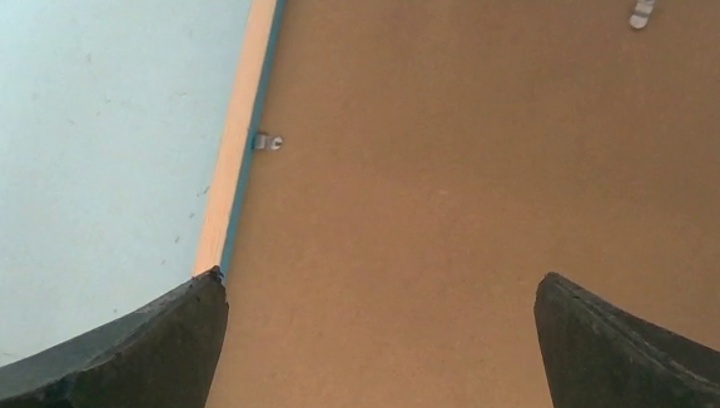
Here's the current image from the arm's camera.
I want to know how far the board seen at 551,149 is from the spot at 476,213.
approximately 4.9 cm
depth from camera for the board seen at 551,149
approximately 26.4 cm
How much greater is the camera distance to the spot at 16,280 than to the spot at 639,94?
approximately 5.8 cm
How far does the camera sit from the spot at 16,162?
approximately 33.7 cm
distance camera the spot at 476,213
approximately 26.6 cm
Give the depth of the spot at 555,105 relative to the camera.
approximately 26.9 cm
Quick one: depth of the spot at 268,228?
approximately 29.0 cm
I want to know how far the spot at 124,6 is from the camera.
approximately 34.5 cm
